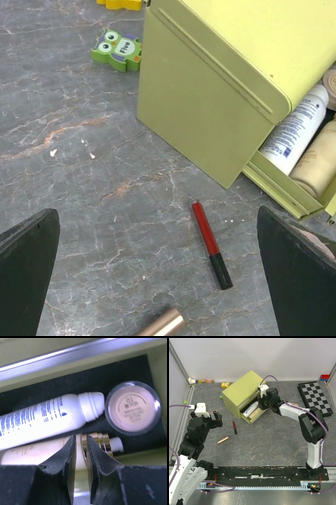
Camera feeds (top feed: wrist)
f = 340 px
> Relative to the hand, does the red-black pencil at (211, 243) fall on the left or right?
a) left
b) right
b) right
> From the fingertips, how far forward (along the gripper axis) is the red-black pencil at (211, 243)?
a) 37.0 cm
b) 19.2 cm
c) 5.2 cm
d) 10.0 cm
d) 10.0 cm
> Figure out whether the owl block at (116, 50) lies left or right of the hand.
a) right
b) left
b) left
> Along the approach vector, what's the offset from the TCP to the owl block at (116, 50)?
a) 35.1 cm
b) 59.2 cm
a) 35.1 cm
